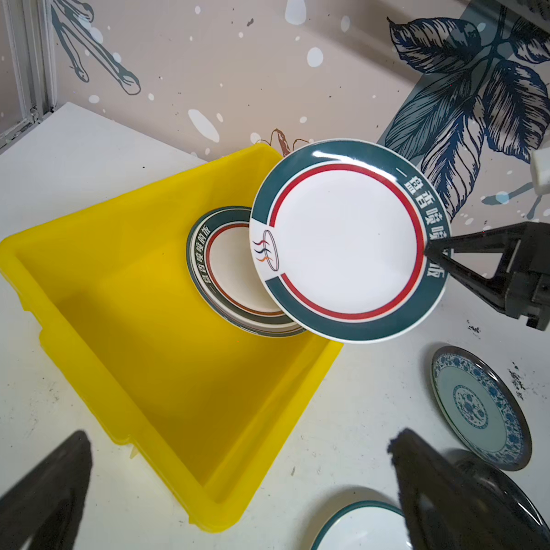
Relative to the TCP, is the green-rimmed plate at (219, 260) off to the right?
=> No.
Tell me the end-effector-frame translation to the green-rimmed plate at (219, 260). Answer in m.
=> Left 0.027 metres, then down 0.083 metres, then forward 0.298 metres.
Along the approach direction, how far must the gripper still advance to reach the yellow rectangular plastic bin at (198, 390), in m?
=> Approximately 0.164 metres.
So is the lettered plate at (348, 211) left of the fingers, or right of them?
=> Right.
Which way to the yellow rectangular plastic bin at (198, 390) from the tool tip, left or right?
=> Left.
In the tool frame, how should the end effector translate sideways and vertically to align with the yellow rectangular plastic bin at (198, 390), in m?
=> Left 0.043 metres, then down 0.155 metres.
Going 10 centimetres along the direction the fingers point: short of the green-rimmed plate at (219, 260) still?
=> Yes.
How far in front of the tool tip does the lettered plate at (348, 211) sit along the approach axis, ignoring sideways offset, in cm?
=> Approximately 25.9 centimetres.
